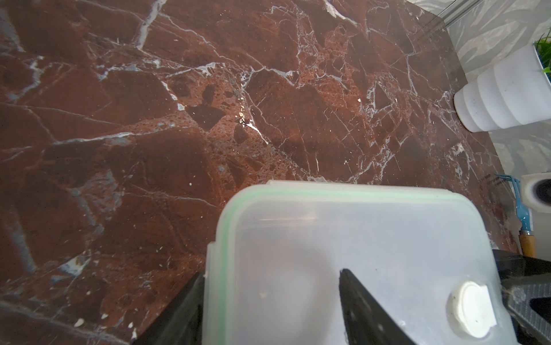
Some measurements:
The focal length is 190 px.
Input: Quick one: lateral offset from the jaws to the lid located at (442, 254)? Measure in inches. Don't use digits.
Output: Four inches right
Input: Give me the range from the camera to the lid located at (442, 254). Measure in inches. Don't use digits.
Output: Five inches
